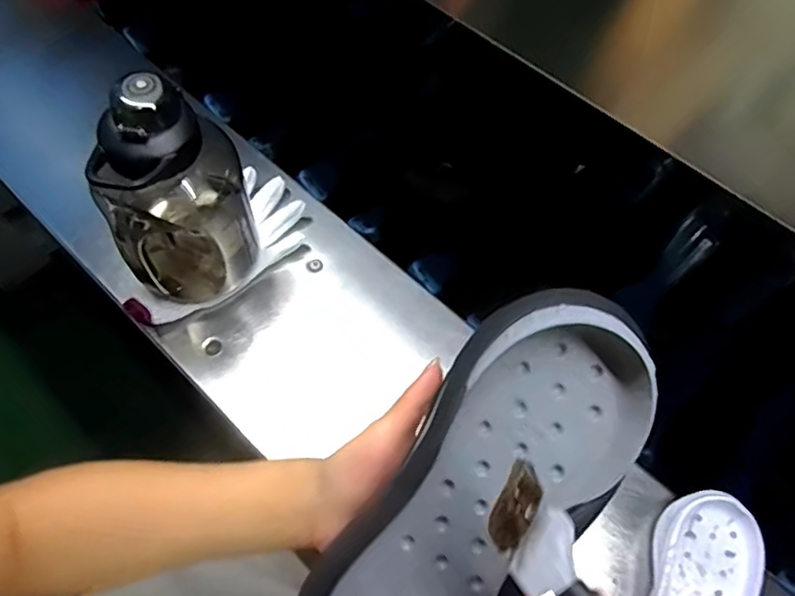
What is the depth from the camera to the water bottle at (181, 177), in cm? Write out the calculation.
Edge pixels: (120, 81), (227, 297)
Physical span across the line of sight: about 21.9 cm
Span in pixels = sqrt((227 - 120)^2 + (297 - 81)^2) = 241 px
Focal length: about 590 px
Distance = focal length * physical span / span in pixels = 590 * 21.9 / 241 = 53.6 cm
